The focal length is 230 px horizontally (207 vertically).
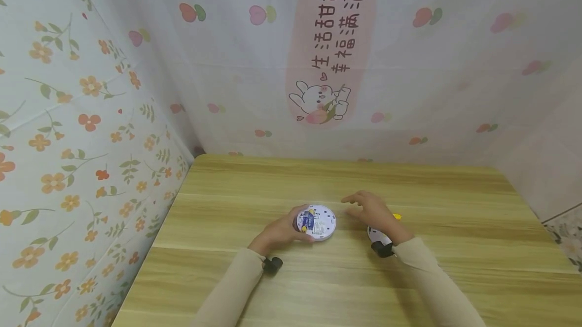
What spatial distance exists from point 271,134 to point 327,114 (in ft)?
0.580

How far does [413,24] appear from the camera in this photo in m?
0.438

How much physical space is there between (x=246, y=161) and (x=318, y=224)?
337 mm

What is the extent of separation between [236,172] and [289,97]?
31.3 cm

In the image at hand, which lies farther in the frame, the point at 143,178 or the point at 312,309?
the point at 143,178

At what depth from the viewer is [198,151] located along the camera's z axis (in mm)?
835

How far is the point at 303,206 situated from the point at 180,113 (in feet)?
1.545

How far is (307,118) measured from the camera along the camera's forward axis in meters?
0.611

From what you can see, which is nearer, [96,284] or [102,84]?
[102,84]

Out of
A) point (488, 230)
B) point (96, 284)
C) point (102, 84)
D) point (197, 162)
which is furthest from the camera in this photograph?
point (197, 162)

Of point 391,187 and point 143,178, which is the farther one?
point 391,187

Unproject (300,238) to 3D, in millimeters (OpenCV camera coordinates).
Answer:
(23, 193, 533)

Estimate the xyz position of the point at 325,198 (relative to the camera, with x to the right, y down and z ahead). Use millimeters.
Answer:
(96, 110, 651)

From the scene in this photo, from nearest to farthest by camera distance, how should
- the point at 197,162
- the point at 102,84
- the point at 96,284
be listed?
the point at 102,84 → the point at 96,284 → the point at 197,162

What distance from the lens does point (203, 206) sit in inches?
24.75

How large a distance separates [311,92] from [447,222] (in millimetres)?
508

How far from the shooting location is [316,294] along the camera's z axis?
1.591 feet

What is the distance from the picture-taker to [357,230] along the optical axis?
0.589m

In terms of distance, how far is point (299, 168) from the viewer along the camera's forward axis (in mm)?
743

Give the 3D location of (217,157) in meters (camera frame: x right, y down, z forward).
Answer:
(-0.246, -0.023, 0.767)

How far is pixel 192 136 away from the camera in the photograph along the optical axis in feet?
2.578

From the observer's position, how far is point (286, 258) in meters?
0.548

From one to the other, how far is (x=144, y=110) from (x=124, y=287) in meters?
0.447
